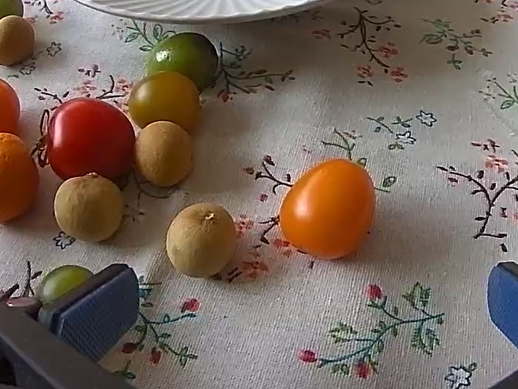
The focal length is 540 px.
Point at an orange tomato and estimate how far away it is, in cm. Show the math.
Position in the image: (326, 210)
Edges: (307, 252), (352, 162)
Span in pixels = √((352 − 307)² + (252 − 162)²) = 101 px
Real span ≈ 3.5 cm
Depth = focal length × real span / span in pixels = 540 × 3.5 / 101 = 18.7 cm
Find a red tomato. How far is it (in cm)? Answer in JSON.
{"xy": [89, 135], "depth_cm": 19.7}
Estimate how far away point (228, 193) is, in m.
0.214
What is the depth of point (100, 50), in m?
0.266
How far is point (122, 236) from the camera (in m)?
0.197
